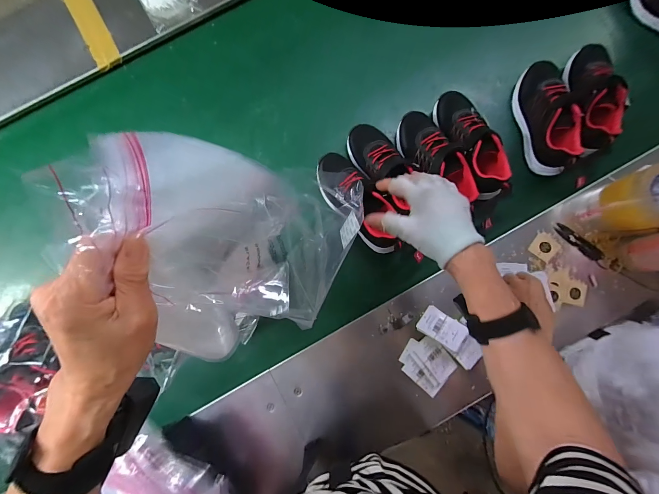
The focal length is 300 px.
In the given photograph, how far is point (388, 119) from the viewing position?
65.9 cm

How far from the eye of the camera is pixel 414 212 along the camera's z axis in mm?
369

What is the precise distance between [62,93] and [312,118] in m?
0.58

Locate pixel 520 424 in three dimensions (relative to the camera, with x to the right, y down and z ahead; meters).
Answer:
(0.197, 0.182, 0.305)

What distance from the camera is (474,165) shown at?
1.887ft

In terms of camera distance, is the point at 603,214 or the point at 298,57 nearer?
the point at 603,214

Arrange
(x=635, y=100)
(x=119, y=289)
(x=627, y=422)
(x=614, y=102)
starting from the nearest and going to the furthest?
1. (x=119, y=289)
2. (x=627, y=422)
3. (x=614, y=102)
4. (x=635, y=100)

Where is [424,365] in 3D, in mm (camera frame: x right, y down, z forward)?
(180, 224, 562)

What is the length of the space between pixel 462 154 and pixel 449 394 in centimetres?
49.5

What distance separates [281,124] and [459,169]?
39.4 centimetres

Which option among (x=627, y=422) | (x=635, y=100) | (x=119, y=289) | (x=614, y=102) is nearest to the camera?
(x=119, y=289)

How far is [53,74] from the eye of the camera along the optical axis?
2.290 feet

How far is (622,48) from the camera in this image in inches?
27.77

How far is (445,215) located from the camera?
34.4 cm

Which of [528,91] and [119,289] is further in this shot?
[528,91]

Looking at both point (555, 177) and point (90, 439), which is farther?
point (555, 177)

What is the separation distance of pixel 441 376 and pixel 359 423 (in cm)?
20.7

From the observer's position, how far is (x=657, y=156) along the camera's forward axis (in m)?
0.59

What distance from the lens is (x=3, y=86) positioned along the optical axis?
0.69 meters

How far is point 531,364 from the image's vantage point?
28.7 centimetres

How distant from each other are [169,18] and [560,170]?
0.91m

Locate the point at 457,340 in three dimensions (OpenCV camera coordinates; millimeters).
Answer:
(234, 171, 540)

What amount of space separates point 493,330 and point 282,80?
66.3cm
